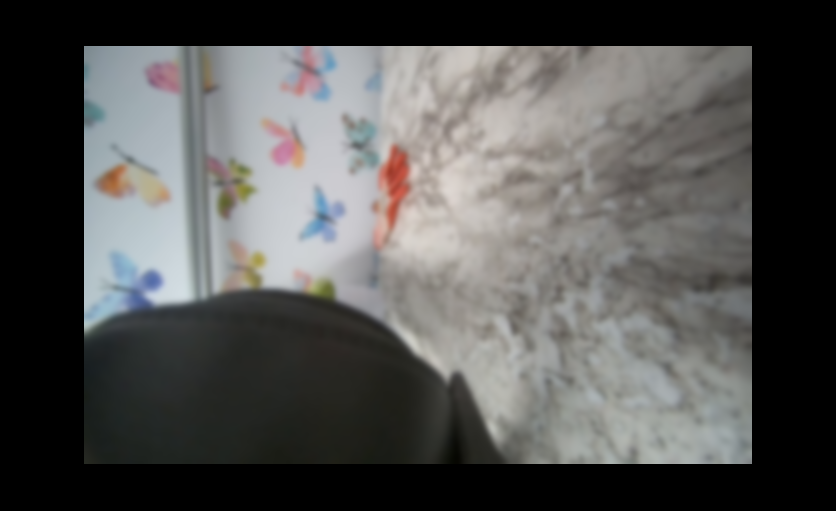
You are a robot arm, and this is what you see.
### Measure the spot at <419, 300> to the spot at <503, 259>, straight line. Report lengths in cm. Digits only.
20.4

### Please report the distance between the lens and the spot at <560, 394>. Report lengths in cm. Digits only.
16.4

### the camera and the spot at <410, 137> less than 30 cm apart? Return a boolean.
false

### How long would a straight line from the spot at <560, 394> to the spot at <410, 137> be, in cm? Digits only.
39.4

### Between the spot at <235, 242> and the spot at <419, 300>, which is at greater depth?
spot at <235, 242>

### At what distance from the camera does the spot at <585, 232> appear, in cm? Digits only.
14.8

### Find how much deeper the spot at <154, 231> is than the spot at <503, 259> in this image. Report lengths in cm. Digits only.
29.3

